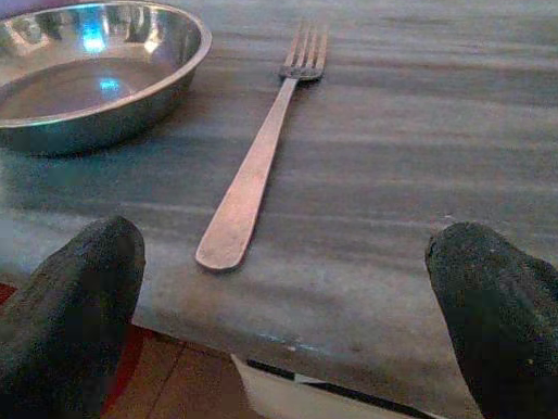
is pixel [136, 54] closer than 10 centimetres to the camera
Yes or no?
no
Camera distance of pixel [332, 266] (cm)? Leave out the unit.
13.9
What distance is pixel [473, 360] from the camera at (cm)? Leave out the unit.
8.3
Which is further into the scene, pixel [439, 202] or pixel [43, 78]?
pixel [43, 78]
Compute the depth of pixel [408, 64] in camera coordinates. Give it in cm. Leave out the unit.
24.2
